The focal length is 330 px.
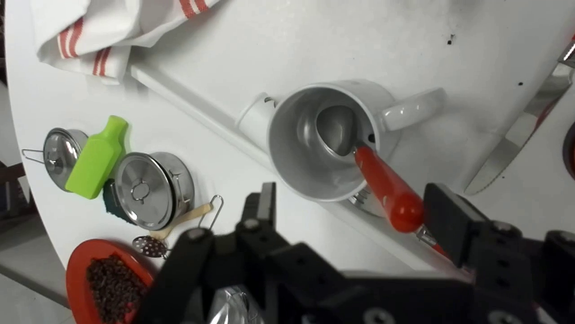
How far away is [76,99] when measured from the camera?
48.2 cm

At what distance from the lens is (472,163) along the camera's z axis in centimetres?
27.4

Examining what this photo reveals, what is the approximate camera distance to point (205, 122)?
0.361m

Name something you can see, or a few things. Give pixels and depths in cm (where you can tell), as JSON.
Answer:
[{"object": "slender red-handled metal spoon", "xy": [375, 173]}, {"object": "pale grey cylindrical mug", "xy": [297, 157], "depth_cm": 28.0}, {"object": "red-handled metal fork", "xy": [368, 202], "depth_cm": 32.1}]

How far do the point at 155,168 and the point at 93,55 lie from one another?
0.486ft

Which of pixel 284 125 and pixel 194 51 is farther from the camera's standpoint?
pixel 194 51

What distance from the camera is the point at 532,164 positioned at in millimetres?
256

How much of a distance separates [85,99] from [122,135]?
0.088m

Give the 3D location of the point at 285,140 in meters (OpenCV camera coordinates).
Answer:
(-0.001, -0.018, 0.270)

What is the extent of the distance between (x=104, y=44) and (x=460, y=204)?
364 millimetres

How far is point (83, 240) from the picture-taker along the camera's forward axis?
1.832 ft

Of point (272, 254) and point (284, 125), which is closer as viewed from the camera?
point (272, 254)

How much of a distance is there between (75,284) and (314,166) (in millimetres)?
517

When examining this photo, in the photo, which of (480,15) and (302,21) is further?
(302,21)

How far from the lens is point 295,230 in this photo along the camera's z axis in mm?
371

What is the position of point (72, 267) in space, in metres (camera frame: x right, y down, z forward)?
(-0.360, 0.178, 0.556)

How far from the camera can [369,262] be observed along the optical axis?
1.121 feet

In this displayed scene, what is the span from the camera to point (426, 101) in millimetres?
213
